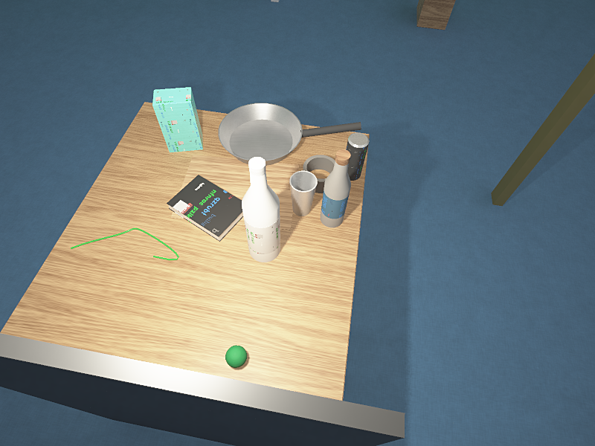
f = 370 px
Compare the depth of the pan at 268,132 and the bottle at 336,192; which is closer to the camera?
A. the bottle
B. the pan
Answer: A
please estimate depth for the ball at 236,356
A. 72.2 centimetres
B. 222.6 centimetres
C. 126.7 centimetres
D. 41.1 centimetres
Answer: A
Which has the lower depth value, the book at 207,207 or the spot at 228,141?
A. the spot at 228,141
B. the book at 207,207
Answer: B
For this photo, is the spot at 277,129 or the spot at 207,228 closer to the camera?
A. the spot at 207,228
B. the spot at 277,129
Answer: A
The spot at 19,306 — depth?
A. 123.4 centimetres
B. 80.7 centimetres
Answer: B
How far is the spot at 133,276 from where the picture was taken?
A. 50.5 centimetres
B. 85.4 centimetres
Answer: B
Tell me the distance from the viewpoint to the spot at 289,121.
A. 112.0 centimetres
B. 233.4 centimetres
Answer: A
